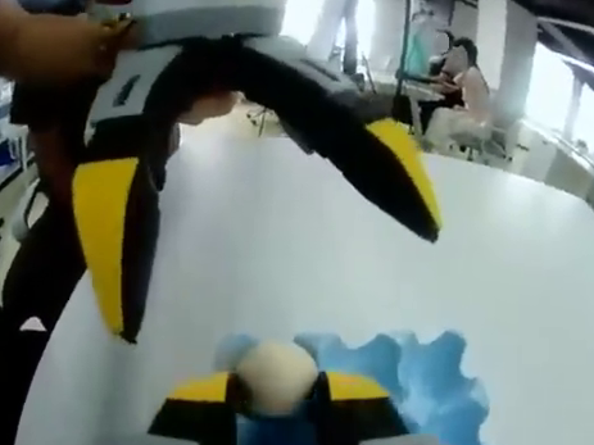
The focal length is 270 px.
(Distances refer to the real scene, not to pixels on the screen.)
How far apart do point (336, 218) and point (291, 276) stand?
0.308ft

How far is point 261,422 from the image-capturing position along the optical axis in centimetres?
9.9

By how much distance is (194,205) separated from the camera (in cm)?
28.4

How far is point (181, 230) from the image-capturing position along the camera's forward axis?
249 mm

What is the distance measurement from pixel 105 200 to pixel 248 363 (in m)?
0.090

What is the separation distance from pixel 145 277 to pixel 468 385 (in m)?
0.167

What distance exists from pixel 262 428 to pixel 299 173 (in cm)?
30.5

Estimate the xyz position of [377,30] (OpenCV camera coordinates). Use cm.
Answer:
(103.1, -239.5, 260.7)

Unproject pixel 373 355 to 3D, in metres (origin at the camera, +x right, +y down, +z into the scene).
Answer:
(0.044, 0.073, 0.133)

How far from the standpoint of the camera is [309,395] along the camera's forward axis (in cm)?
9.8

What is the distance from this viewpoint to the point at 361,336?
0.168m

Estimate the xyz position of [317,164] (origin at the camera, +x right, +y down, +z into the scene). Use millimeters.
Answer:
(30, -83, 384)

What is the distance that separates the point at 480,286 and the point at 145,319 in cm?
29.0

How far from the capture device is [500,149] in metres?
1.614

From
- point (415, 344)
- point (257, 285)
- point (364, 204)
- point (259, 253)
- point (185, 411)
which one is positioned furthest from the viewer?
point (364, 204)

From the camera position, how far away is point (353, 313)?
0.604ft

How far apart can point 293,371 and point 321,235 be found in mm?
164

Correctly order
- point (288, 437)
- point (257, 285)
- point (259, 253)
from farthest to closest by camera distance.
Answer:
point (259, 253), point (257, 285), point (288, 437)

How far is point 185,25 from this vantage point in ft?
0.308

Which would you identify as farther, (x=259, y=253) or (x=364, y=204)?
(x=364, y=204)

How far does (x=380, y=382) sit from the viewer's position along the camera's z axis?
4.74 inches

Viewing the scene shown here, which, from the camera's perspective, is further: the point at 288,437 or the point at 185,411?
the point at 288,437

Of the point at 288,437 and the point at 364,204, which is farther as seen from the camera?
the point at 364,204
